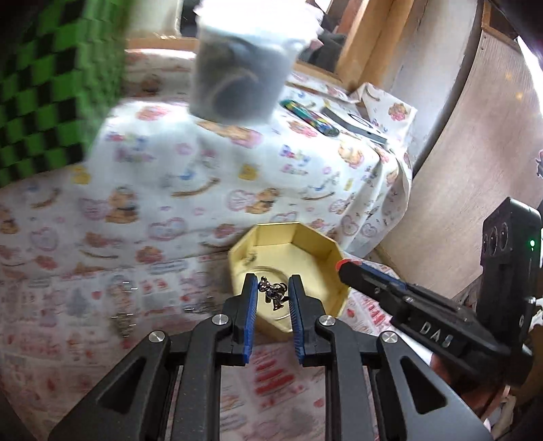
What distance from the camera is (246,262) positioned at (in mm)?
236

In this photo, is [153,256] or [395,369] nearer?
[395,369]

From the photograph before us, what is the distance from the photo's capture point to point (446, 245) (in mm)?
248

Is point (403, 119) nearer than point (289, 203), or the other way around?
point (289, 203)

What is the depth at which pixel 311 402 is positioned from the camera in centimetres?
14.3

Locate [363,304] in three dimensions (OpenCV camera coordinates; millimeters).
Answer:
(128, 107, 252)

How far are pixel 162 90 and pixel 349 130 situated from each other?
0.748 ft

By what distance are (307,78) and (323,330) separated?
0.966 feet

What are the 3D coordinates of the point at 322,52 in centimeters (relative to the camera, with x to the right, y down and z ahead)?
(10.0, -32.8, 28.2)

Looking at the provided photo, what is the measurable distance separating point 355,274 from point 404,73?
0.375m

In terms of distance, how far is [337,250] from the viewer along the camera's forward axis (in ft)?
0.738

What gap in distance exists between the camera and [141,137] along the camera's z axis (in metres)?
0.108

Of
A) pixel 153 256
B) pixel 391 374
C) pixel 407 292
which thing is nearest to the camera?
pixel 391 374

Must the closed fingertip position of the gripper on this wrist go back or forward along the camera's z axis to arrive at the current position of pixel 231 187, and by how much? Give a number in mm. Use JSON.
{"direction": "forward", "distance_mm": 46}

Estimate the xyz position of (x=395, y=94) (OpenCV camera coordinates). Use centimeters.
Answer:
(23.1, -24.3, 27.5)

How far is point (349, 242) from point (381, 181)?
0.112m

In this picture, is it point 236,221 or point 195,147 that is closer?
point 195,147

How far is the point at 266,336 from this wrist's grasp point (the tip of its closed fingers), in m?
0.091

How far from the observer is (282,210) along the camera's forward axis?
0.771ft

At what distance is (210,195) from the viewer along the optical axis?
0.564 feet

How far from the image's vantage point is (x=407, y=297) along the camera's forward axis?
0.322ft

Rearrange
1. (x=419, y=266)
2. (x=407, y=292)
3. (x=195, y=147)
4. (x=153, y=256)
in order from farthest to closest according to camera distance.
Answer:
(x=419, y=266) → (x=153, y=256) → (x=195, y=147) → (x=407, y=292)

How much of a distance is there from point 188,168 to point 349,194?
202mm

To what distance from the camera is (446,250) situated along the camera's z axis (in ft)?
0.811

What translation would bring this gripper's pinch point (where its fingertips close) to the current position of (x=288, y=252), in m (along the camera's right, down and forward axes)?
(0.024, -0.002, 0.129)

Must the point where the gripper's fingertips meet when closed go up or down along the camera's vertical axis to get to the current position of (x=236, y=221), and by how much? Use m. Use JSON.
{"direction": "up", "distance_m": 0.040}

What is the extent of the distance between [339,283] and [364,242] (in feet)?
0.677
